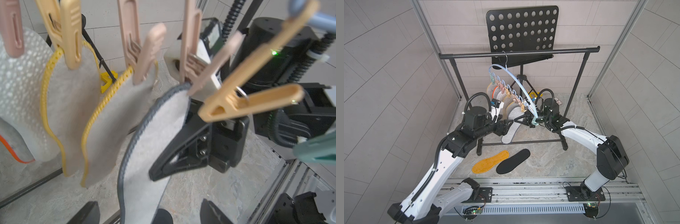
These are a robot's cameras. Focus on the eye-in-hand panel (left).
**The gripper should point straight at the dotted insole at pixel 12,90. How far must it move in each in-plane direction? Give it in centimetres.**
left: 12.2 centimetres; up: 5.2 centimetres

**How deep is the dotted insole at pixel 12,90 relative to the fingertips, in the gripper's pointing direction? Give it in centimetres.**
6.7 centimetres

